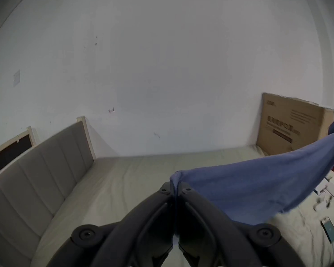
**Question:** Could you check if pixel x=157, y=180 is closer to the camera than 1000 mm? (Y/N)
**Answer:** Y

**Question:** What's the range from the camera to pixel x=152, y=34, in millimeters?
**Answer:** 714 mm.

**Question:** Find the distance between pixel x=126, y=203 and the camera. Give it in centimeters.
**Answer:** 56.8 cm, roughly.

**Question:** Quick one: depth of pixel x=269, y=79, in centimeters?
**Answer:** I'd say 82.0 cm.

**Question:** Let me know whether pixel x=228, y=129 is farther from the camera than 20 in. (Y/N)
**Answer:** Y

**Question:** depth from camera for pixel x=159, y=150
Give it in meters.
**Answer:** Approximately 1.028 m.

